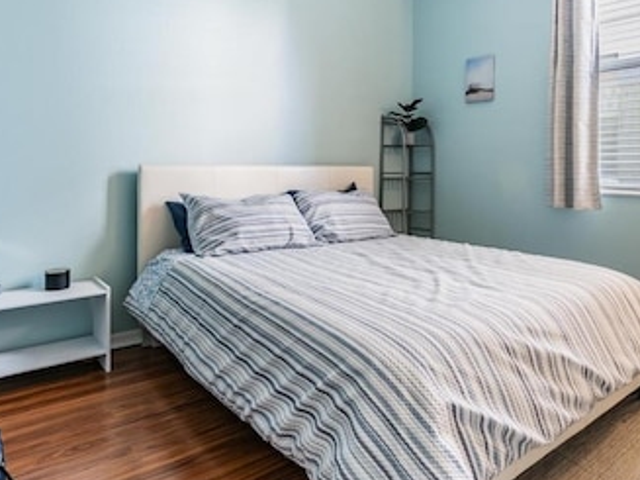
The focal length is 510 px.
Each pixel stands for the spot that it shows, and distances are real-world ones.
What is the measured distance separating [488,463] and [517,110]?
2439 millimetres

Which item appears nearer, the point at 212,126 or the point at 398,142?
the point at 212,126

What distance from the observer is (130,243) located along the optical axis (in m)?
3.02

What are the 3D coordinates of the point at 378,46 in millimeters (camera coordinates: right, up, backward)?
(459, 1495, -3707)

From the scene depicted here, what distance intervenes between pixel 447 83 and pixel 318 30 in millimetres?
1021

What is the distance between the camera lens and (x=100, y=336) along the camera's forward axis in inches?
109

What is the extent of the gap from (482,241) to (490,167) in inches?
20.6

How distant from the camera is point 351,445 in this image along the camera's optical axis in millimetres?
1313

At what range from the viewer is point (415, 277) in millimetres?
2046

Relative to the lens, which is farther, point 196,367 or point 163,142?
point 163,142

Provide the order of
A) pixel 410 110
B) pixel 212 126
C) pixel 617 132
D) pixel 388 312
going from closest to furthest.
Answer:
pixel 388 312
pixel 617 132
pixel 212 126
pixel 410 110

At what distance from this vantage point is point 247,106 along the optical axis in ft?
10.6

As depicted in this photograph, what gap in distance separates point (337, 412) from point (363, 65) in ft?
9.39

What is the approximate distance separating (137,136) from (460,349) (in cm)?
224

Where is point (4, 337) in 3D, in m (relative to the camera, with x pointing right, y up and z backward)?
(-1.42, -0.42, -2.75)

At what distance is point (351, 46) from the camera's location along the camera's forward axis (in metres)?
3.58

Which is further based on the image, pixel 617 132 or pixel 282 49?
pixel 282 49

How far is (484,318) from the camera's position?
58.9 inches

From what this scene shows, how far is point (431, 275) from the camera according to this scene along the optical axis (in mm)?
2057

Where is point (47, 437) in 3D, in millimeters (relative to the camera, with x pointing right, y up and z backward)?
(-940, -683, -2141)

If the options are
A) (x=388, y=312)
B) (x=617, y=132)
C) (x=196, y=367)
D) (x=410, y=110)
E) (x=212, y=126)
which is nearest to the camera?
(x=388, y=312)

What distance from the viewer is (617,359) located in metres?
1.65

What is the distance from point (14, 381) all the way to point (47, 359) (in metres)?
0.20
